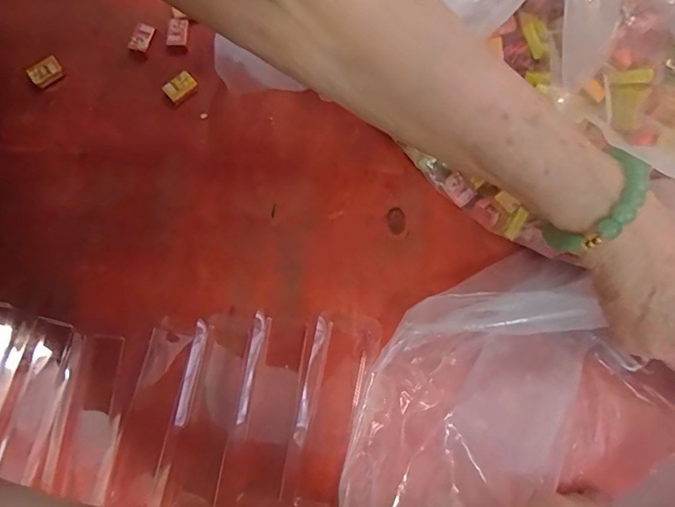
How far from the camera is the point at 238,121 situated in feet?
1.152

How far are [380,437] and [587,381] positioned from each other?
0.155 metres

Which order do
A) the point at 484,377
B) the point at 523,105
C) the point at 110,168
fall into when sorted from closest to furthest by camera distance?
the point at 523,105 < the point at 484,377 < the point at 110,168

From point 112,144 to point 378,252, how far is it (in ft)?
0.771

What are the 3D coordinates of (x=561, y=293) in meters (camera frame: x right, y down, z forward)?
(0.142, 0.025, 0.268)

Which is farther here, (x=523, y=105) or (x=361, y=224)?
(x=361, y=224)

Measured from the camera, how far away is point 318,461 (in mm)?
294

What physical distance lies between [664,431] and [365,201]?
264 mm

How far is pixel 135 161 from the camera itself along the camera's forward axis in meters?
0.347

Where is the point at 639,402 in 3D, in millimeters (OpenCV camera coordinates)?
(212, 104, 297)

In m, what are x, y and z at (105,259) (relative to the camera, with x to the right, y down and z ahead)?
(-0.181, 0.004, 0.330)

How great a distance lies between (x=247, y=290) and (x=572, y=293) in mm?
223

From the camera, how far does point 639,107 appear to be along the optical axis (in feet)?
0.912

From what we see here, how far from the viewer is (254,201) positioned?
33.8 centimetres

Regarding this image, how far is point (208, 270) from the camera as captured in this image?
1.077 feet

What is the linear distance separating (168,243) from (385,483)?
0.771 feet

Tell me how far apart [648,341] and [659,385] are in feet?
0.326

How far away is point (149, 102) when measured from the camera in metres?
0.354

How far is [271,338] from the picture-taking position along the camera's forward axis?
0.313 metres

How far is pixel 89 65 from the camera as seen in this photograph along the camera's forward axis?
0.364 metres

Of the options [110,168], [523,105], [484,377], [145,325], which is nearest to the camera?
[523,105]

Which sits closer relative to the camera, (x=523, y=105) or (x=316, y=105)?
(x=523, y=105)

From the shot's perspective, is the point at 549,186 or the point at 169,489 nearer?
the point at 549,186
